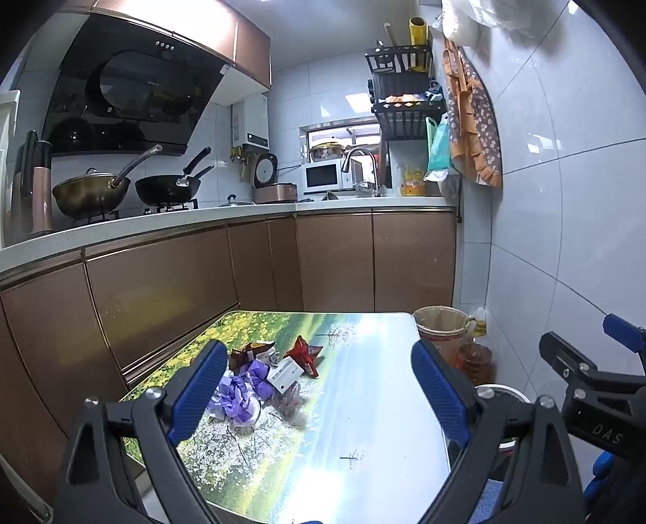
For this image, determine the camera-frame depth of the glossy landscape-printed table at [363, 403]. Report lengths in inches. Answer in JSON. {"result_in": 14.2}
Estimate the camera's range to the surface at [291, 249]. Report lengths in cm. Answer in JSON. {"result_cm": 140.5}
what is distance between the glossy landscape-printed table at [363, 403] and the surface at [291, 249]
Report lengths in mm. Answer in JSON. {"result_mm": 1123}
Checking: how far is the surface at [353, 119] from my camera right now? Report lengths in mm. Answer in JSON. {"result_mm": 1684}
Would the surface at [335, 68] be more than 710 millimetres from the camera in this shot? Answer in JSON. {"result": true}
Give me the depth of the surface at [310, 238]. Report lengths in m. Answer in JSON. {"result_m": 1.437}
